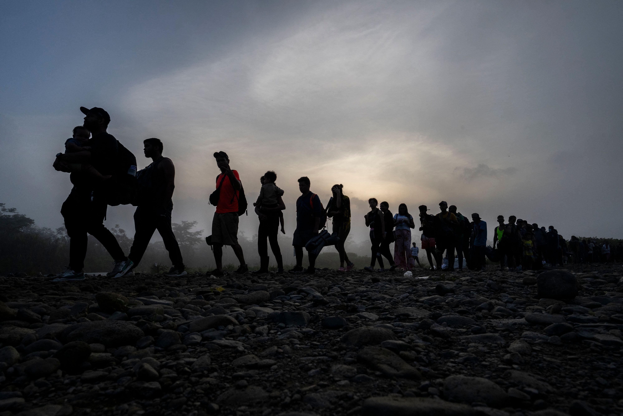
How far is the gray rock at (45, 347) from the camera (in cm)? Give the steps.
Edge pixels: (24, 348), (62, 344)
Real size ~ 26.0 cm
Size in pixels = sqrt((62 - 24)**2 + (348 - 344)**2) = 38 px
Focal length ~ 340 px
Distance from the camera = focal length * real size / size in pixels = 340 * 26.0 / 38 = 232.6 cm
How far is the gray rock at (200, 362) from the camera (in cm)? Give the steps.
Edge pixels: (190, 366), (209, 366)
Real size ~ 11.6 cm
Size in pixels = 209 - 190 = 19 px
Distance from the camera = focal length * real size / size in pixels = 340 * 11.6 / 19 = 207.6 cm
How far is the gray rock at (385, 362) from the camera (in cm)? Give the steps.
Edge pixels: (363, 348), (419, 378)
Real size ~ 38.1 cm
Size in pixels = sqrt((419 - 363)**2 + (378 - 348)**2) = 64 px
Distance from the camera = focal length * real size / size in pixels = 340 * 38.1 / 64 = 202.4 cm
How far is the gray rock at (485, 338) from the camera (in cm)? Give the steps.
Edge pixels: (459, 337), (504, 339)
Real size ~ 33.6 cm
Size in pixels = sqrt((504 - 459)**2 + (339 - 337)**2) = 45 px
Distance from the camera = focal length * real size / size in pixels = 340 * 33.6 / 45 = 253.9 cm
